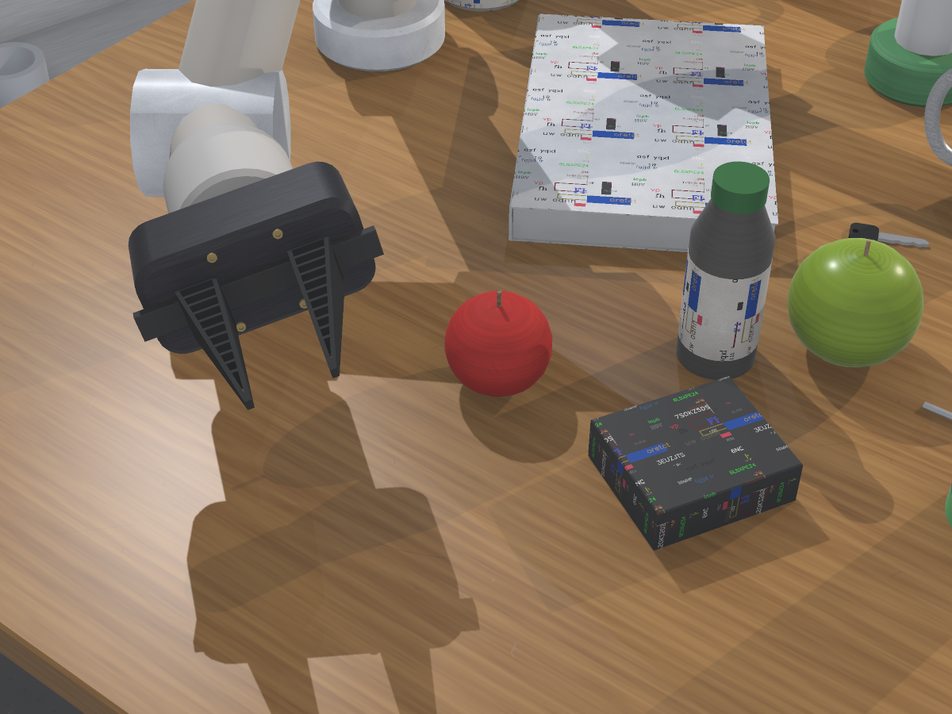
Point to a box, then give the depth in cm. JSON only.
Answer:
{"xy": [693, 462], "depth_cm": 76.3}

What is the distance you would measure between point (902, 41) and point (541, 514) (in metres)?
0.503

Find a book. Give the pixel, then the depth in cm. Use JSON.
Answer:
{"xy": [635, 128], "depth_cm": 99.8}

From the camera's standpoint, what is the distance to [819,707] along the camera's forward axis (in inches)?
27.01

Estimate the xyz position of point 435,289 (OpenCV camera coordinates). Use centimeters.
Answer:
(-2.5, -4.2, 91.3)

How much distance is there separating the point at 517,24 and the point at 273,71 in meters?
0.338

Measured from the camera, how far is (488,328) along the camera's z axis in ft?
2.642

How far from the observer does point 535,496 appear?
0.785m

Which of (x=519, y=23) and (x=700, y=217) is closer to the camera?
(x=700, y=217)

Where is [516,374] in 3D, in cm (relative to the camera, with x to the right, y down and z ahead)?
(2.2, 0.9, 80.9)

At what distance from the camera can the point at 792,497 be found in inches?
30.63

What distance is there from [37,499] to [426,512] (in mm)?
208

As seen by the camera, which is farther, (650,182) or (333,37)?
(333,37)

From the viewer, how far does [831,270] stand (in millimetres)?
823

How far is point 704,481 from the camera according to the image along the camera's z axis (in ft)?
2.470

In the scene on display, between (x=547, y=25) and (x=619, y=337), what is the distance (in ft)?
1.068

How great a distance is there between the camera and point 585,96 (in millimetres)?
1028

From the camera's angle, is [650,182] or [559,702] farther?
[650,182]

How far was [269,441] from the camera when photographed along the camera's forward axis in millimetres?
815
